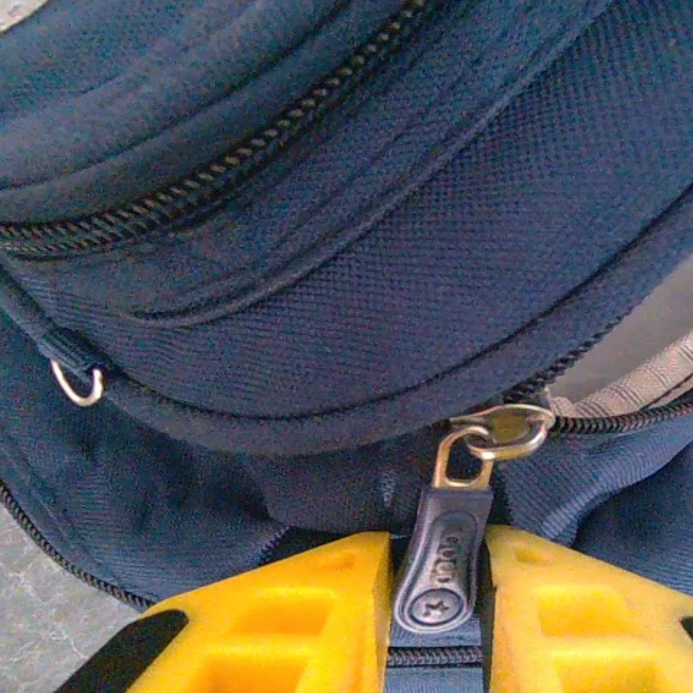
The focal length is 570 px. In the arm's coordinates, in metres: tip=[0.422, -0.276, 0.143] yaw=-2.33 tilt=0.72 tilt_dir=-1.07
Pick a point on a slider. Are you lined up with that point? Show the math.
Slider: at (500, 430)
Where the gripper would land if lowered straight down: (428, 558)
Offset right in the picture ≈ 0.005 m
Offset up in the picture ≈ 0.019 m
Picture right, in the arm's axes = (cos(yaw), sin(yaw)) = (cos(-2.33), sin(-2.33)) = (-0.688, -0.725)
Picture up, in the arm's axes = (-sin(yaw), cos(yaw)) = (0.725, -0.688)
Move = offset right * picture right + offset up * picture up = 0.005 * (-0.688, -0.725) + 0.019 * (0.725, -0.688) = (0.010, -0.017) m
Goal = tip + move = (0.422, -0.276) + (0.010, -0.017) = (0.432, -0.293) m
Length of the move = sqrt(0.010^2 + (-0.017)^2) = 0.01972 m
Lined up (within 0.02 m)? 0.01972 < 0.02, so yes
